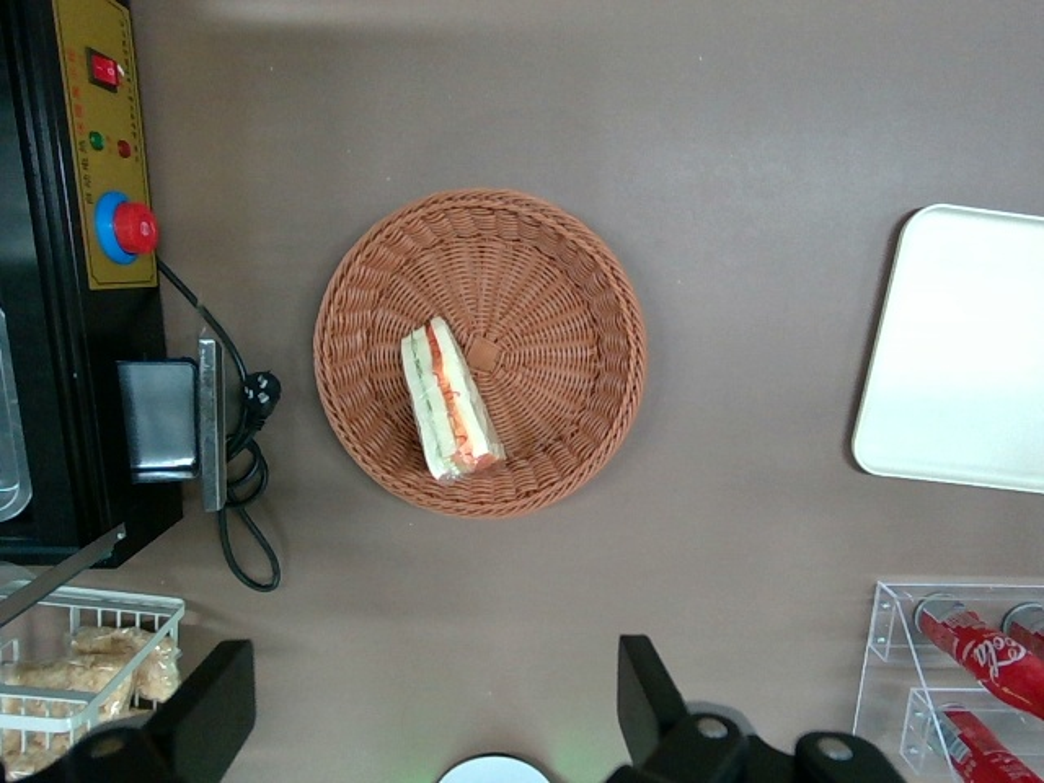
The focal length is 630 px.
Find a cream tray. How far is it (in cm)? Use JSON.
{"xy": [963, 361], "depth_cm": 61.6}
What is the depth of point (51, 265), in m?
0.456
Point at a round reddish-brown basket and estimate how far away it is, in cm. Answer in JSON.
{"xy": [555, 294], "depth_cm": 58.3}
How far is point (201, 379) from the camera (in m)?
0.525
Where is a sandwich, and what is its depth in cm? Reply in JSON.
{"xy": [449, 400], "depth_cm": 52.5}
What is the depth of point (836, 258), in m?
0.597
